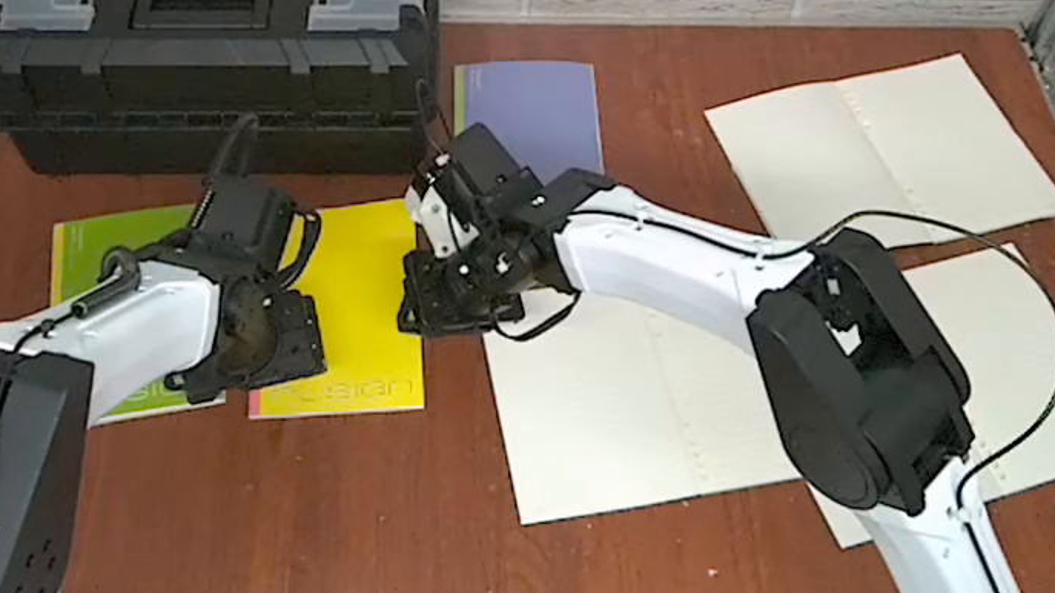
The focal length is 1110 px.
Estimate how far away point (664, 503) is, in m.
0.897
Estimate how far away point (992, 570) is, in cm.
62.4
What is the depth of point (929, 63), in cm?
120.0
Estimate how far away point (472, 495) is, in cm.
90.3
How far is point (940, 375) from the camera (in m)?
0.609
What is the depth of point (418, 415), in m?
0.951
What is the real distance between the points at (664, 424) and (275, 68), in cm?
45.1
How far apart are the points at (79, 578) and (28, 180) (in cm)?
39.8
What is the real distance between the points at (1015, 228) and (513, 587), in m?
0.594
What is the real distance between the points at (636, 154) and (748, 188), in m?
0.115
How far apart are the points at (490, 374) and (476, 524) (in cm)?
13.2
